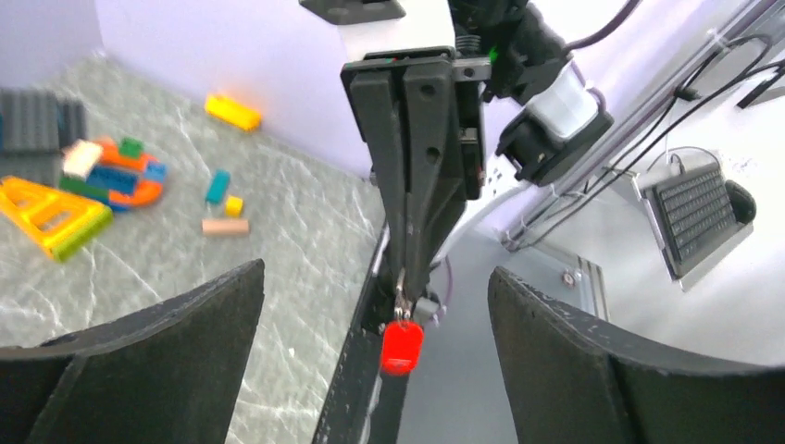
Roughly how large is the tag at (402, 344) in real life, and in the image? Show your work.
True size: about 3.2 cm
Edges: (398, 375), (406, 321)
Size in the image = sqrt((406 - 398)^2 + (375 - 321)^2) = 55 px
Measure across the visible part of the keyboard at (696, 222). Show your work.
True size: about 14.3 cm
Edges: (681, 174), (707, 255)
Size in the image = sqrt((707 - 681)^2 + (255 - 174)^2) = 85 px
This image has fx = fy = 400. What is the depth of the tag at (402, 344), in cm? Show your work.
Depth = focal length * true size / size in the image = 400 * 3.2 / 55 = 23.3 cm
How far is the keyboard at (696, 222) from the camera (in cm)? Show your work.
Depth = focal length * true size / size in the image = 400 * 14.3 / 85 = 67.3 cm
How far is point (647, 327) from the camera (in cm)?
139.5
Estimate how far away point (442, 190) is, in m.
0.240
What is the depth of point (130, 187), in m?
0.619
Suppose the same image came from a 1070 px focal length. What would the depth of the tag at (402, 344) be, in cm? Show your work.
Depth = focal length * true size / size in the image = 1070 * 3.2 / 55 = 62.3 cm
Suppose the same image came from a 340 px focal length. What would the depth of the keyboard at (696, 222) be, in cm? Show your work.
Depth = focal length * true size / size in the image = 340 * 14.3 / 85 = 57.2 cm
